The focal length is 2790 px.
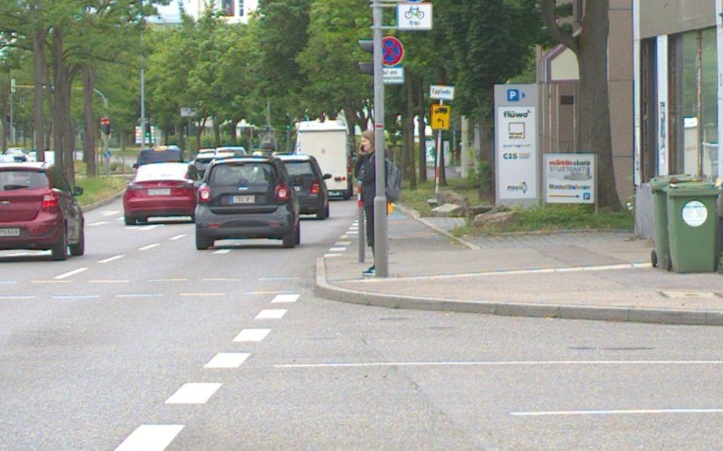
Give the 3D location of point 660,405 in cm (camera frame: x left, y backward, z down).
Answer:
(-187, -1738, 112)

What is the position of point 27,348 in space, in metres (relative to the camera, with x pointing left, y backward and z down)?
(2.68, -22.59, 0.98)

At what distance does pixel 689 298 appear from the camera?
87.2ft

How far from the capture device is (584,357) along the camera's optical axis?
21.1m

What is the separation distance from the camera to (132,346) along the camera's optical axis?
22.8 m

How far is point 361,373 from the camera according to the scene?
64.6 ft

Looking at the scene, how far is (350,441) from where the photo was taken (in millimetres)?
15073

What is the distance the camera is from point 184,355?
71.6ft

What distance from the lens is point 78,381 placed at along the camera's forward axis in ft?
63.3

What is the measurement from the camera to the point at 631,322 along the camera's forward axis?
25.0 meters

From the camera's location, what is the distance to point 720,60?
113ft

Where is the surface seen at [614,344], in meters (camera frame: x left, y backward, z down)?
(-2.04, -22.58, 0.96)
